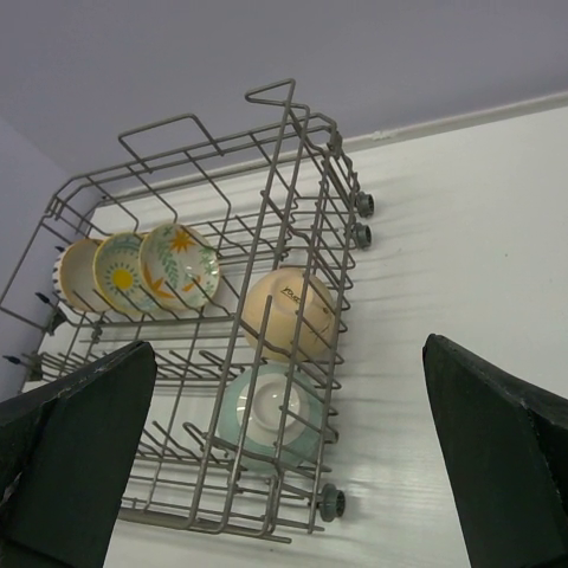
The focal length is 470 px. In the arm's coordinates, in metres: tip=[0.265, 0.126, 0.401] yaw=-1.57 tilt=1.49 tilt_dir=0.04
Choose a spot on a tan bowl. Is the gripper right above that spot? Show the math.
Tan bowl: at (283, 284)
Spot straight below the gripper: (474, 517)
Gap right in the picture ≈ -0.132 m
Gap up in the picture ≈ 0.216 m
Picture right, in the arm's axes = (cos(yaw), sin(yaw)) = (cos(-1.57), sin(-1.57)) = (0.001, -1.000)
Picture up, in the arm's axes = (-sin(yaw), cos(yaw)) = (1.000, 0.001)
Move = gap right × picture right + gap up × picture up = -0.132 × (0.001, -1.000) + 0.216 × (1.000, 0.001) = (0.216, 0.132) m
Target = tip + move = (0.265, 0.126) + (0.216, 0.132) = (0.481, 0.258) m
Distance to move = √(0.216² + 0.132²) = 0.253 m
Lined up (within 0.02 m)? 0.253 ≥ 0.02, so no
